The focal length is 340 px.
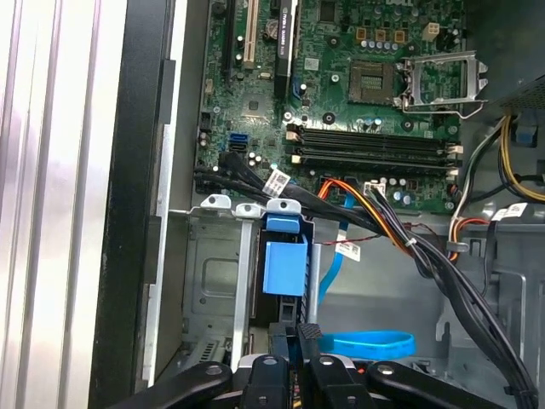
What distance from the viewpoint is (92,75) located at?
13.19 inches

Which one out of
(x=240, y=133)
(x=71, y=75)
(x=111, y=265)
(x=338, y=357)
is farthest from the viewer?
(x=71, y=75)

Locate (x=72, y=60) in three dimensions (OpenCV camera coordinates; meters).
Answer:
(-0.200, -0.150, 0.336)

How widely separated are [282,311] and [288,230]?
1.66 inches

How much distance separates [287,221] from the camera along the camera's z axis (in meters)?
0.167

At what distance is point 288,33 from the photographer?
0.249m

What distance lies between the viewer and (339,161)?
28.8cm

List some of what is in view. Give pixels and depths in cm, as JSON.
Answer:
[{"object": "disk", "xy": [283, 266], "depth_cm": 17.0}, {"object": "drive cage", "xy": [209, 282], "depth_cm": 32.2}]

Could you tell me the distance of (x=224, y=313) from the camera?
12.62 inches

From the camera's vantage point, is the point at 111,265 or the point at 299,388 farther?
the point at 111,265

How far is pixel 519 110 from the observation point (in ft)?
0.964

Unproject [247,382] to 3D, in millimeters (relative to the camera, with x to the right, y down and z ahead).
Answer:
(-8, 55, 107)

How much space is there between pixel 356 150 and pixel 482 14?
171mm

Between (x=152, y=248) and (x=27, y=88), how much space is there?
0.293m

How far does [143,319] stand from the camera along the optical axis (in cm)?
15.7

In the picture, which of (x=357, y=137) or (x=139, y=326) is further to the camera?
(x=357, y=137)

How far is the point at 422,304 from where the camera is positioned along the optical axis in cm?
32.8

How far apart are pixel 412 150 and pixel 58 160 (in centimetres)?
34.1
